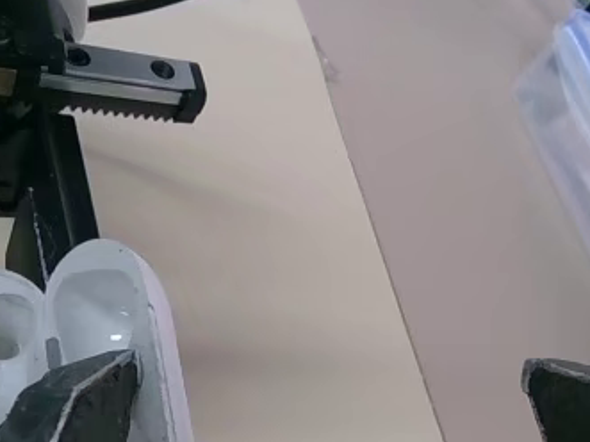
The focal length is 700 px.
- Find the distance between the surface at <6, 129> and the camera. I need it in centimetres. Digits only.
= 14.9
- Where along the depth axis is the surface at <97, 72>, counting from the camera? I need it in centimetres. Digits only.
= 15.4
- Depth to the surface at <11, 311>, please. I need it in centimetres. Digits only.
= 11.6
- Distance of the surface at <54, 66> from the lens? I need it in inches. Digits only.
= 5.6
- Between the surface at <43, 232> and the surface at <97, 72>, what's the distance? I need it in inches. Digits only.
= 1.5
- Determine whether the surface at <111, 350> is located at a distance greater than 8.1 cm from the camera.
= yes
